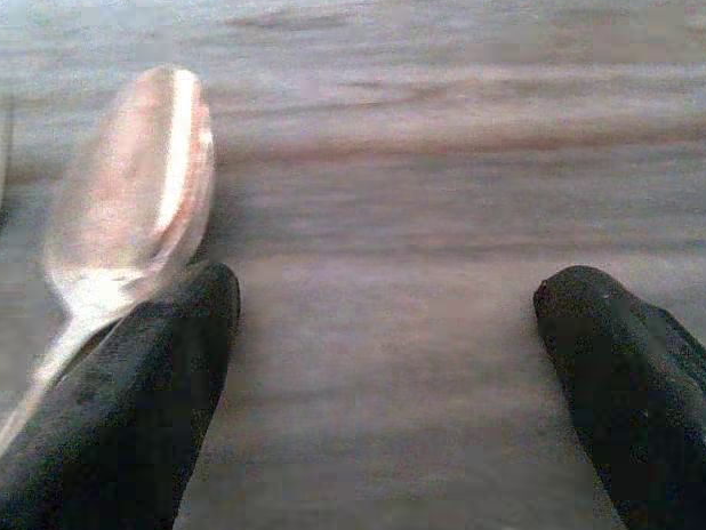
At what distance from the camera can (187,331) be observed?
0.072 meters

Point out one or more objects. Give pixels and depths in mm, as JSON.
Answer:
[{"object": "spoon", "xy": [131, 183], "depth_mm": 109}]

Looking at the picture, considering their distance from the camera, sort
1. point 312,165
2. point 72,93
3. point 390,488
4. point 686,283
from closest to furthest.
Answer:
point 390,488 → point 686,283 → point 312,165 → point 72,93

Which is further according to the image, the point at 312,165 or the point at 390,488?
the point at 312,165

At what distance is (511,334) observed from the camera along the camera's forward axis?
9.6 cm

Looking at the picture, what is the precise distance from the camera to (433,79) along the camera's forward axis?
5.68 inches

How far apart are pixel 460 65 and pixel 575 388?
0.357 ft

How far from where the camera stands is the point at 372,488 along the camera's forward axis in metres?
0.080

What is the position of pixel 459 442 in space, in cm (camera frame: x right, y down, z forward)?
(1.9, 3.2, 8.4)

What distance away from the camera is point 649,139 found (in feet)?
0.415

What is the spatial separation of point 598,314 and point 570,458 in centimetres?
2.6

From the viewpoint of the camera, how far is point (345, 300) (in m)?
0.101

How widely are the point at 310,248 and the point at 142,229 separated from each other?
37mm

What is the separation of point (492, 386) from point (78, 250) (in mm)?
93

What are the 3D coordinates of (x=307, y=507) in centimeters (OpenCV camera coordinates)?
(-0.8, 4.1, 7.9)

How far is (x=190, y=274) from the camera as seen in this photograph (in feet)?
0.296

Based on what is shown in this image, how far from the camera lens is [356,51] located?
0.505 feet

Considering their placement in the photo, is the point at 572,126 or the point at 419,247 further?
the point at 572,126
